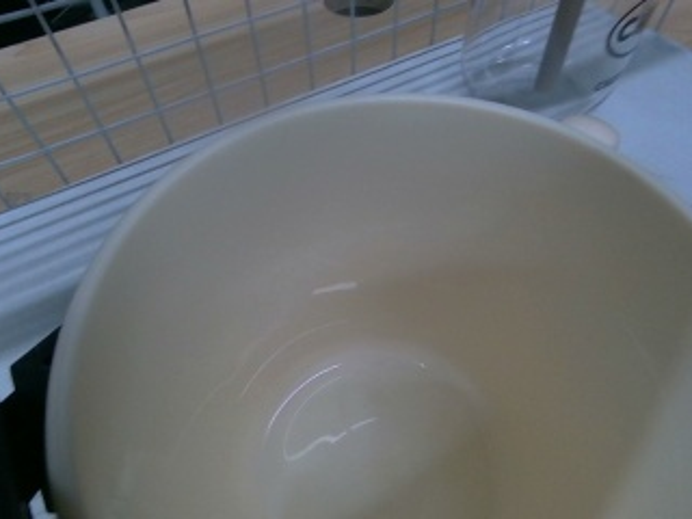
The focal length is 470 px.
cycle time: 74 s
Depth of the spot at pixel (613, 59) from the viewer in cm?

About 18.7 cm.

How much distance lies between the spot at pixel (690, 104) and the cream cup seen at (398, 325), point to point in cm?

About 20.4 cm.

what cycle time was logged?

74 s

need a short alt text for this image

Looking into an empty cream container

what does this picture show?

A close view down into a smooth, empty cream-coloured round container, with a white wire grid, a wooden surface and a clear container behind it.

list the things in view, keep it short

cream bowl-like container, wire grid, clear container, wood surface

From where this photo was taken, how far away is the spot at pixel (422, 494) in cm?

About 10.8 cm.

